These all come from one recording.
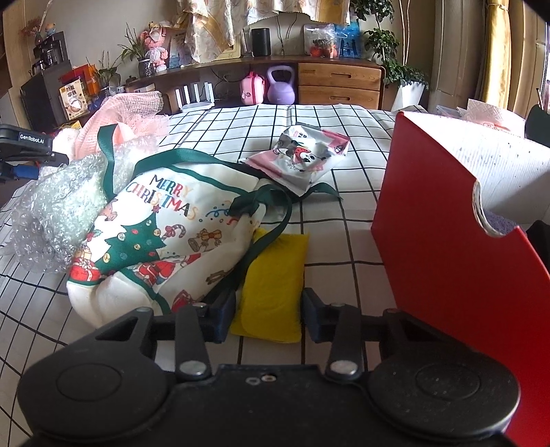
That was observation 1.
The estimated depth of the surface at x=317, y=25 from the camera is 1238 millimetres.
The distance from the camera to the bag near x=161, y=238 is 190 millimetres.
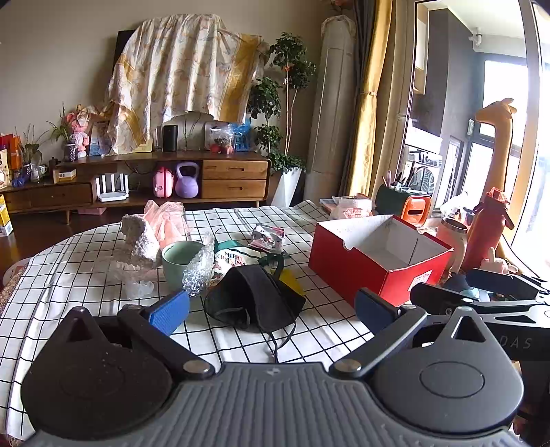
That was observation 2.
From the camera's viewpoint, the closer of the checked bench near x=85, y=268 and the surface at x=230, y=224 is the checked bench near x=85, y=268.
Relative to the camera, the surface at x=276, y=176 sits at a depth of 2032 millimetres.
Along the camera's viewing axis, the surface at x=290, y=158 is 2015 millimetres out.
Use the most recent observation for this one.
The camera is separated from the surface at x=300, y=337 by 384 millimetres.
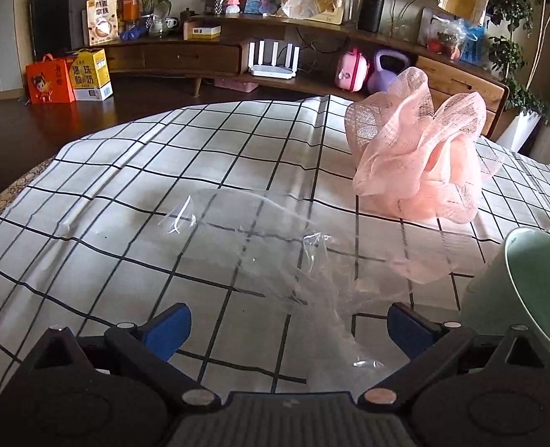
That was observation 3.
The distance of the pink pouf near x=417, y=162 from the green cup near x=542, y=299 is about 128 millimetres.
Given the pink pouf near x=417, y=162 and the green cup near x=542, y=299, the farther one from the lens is the pink pouf.
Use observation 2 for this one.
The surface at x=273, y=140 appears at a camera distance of 2018 millimetres.
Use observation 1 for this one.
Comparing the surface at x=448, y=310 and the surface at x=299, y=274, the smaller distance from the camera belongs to the surface at x=448, y=310.
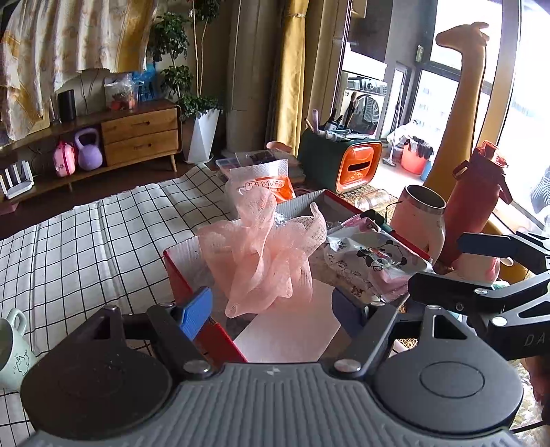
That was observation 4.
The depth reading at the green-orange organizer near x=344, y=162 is 560 millimetres.
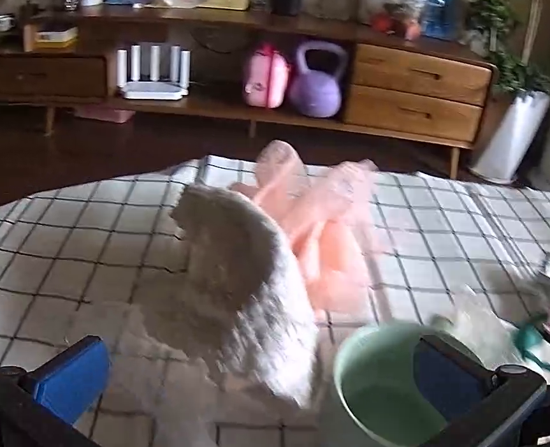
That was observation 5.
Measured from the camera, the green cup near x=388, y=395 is 266 millimetres away.
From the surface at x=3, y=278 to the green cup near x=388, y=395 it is 307 millimetres.
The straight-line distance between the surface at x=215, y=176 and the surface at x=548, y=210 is 436 millimetres.
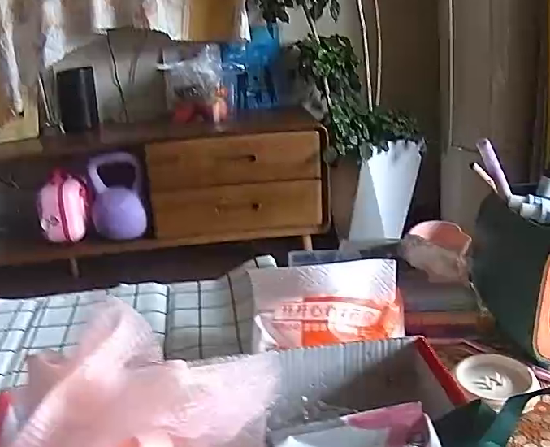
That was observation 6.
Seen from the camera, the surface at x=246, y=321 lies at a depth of 632 millimetres.
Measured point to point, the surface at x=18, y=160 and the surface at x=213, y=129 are 605 millimetres apart.
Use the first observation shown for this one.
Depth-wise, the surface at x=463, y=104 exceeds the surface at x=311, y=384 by 1073 millimetres.
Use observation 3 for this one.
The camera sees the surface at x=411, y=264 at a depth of 209 millimetres.
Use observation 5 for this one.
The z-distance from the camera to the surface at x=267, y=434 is 269 millimetres.
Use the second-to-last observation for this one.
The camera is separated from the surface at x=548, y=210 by 565 millimetres.
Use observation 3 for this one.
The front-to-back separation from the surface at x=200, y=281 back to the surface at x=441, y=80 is 1047 millimetres.
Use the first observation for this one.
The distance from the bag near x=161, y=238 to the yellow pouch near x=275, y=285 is 97 millimetres.
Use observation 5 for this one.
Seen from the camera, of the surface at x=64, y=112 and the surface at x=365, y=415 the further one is the surface at x=64, y=112.
